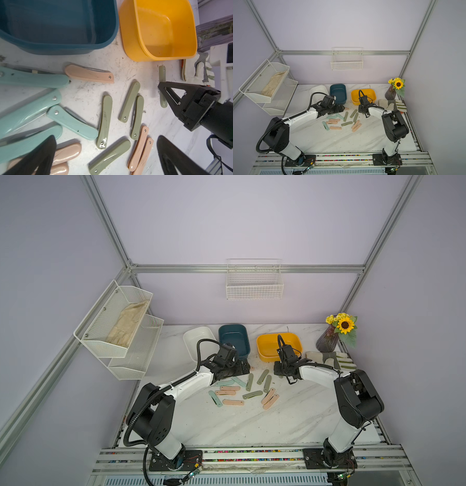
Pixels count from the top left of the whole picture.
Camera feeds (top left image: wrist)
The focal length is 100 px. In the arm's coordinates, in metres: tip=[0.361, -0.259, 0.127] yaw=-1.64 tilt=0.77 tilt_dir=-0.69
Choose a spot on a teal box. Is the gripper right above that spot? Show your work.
Teal box: at (44, 18)
Spot straight below the gripper: (80, 121)
Gap right in the picture: about -0.066 m
Gap up in the picture: about 0.160 m
Picture right, in the arm's axes = (cos(yaw), sin(yaw)) = (cos(-1.64), sin(-1.64)) = (-0.069, -0.998)
Picture up, in the arm's axes = (-sin(yaw), cos(yaw)) = (0.998, -0.069)
Move = gap right * picture right + gap up * picture up = -0.066 * (-0.069, -0.998) + 0.160 * (0.998, -0.069) = (0.164, 0.055) m
Goal = tip + move = (0.361, -0.259) + (0.164, 0.055) = (0.525, -0.204) m
Distance to move = sqrt(0.164^2 + 0.055^2) = 0.173 m
Lined up (within 0.02 m)? 0.173 >= 0.02, so no
